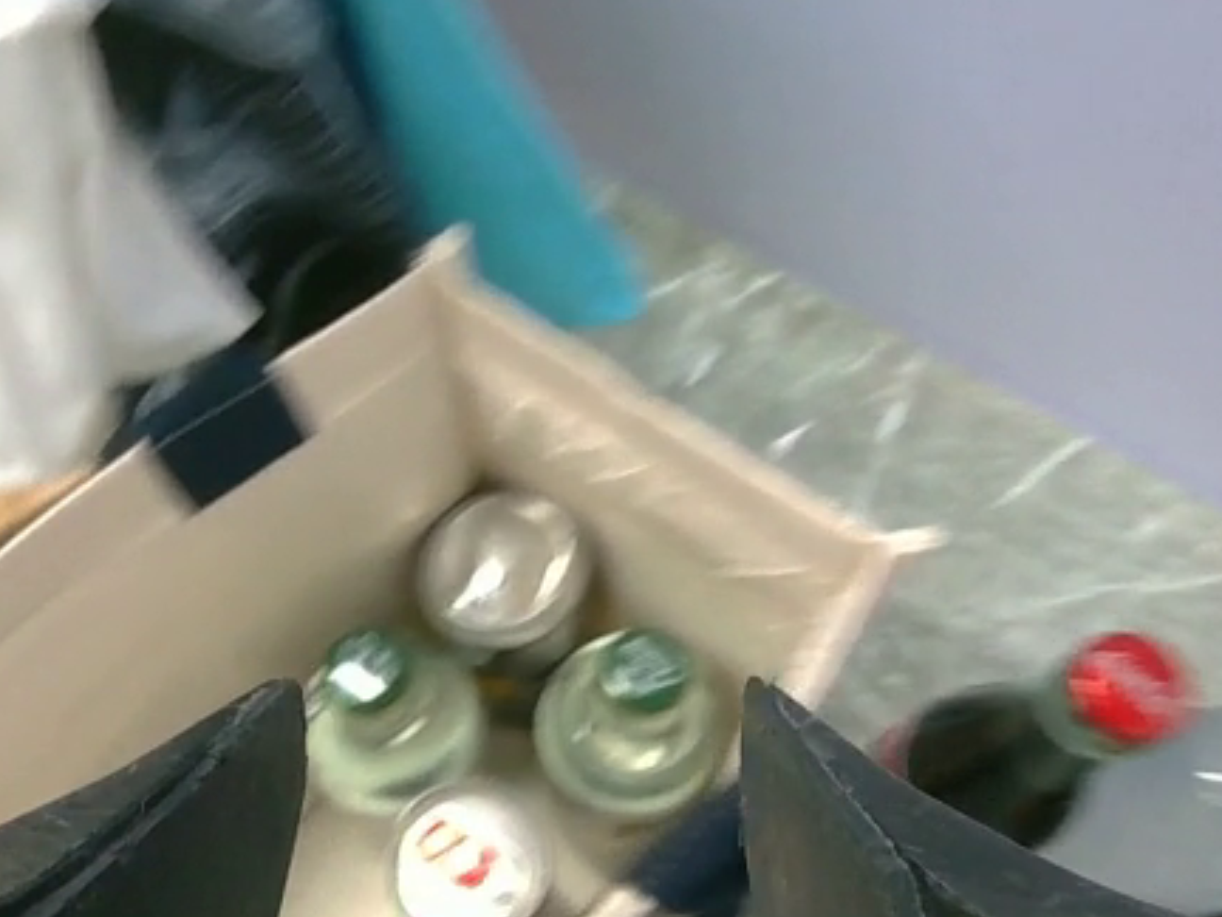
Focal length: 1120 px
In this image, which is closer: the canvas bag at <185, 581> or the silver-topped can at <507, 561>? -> the canvas bag
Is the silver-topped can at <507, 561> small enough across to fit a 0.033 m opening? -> no
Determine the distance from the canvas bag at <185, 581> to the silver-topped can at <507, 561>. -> 0.107 m
